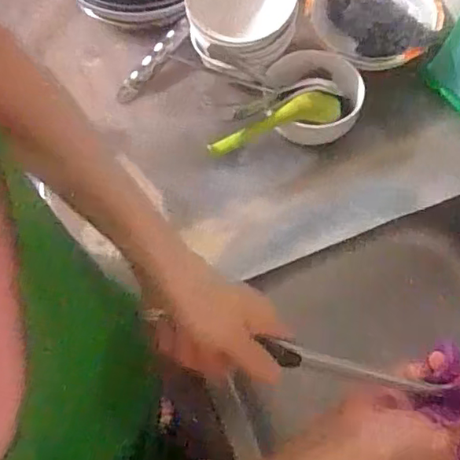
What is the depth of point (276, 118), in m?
0.568
